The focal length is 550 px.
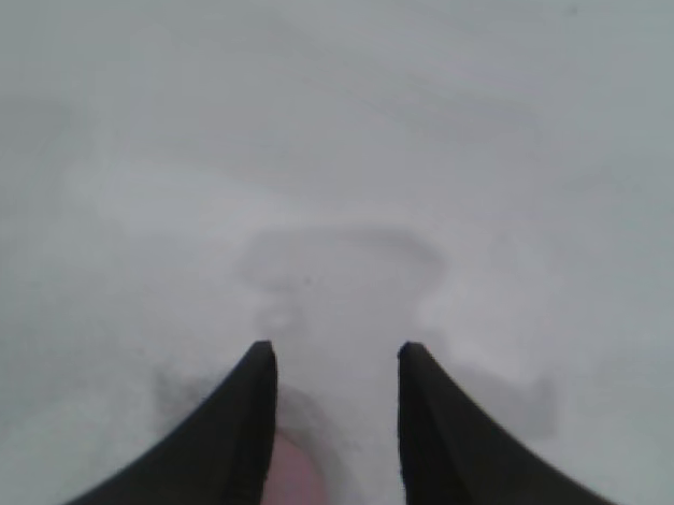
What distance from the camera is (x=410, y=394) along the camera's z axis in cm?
10.5

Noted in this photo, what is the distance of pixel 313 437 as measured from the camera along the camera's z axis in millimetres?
227

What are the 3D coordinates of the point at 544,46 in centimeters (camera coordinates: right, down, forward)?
(9.8, -9.7, 26.0)

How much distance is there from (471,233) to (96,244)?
167mm

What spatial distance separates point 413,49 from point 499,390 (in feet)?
0.523

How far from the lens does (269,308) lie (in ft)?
0.785

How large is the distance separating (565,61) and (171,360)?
0.224m

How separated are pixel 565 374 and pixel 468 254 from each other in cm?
6.3

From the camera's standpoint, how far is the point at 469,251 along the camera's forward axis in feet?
0.794

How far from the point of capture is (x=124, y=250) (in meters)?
0.247

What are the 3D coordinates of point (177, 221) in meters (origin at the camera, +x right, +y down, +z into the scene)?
(-0.071, -0.014, 0.248)

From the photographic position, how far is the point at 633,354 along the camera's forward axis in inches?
9.18

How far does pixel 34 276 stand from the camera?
0.803ft

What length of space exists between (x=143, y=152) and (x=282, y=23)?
0.091 metres

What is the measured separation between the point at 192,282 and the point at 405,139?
4.55 inches

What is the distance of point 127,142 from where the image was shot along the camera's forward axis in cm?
25.5

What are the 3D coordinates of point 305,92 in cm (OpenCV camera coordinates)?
(-1.5, -7.5, 25.8)

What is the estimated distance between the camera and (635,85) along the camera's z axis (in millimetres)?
257
